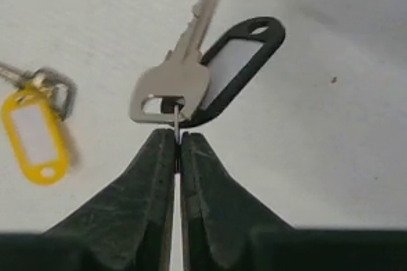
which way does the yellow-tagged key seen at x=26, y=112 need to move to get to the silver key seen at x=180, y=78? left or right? right
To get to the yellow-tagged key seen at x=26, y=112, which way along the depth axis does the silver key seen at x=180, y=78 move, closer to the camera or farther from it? farther
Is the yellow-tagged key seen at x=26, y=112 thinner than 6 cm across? yes
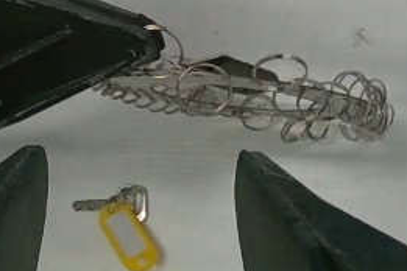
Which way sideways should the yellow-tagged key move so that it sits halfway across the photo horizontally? right
